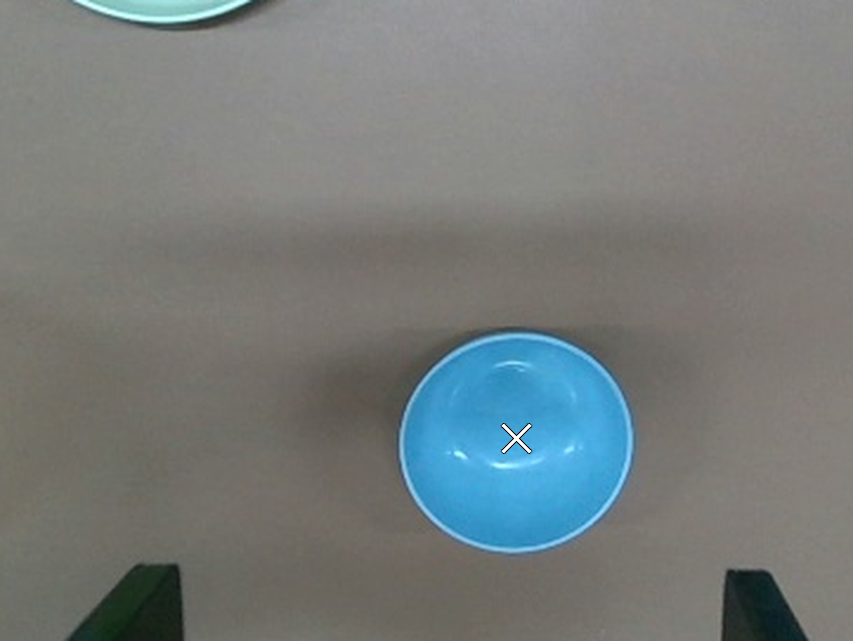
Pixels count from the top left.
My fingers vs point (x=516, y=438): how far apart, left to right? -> Right by 0.010 m.
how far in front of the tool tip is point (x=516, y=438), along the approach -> 0.406 m.
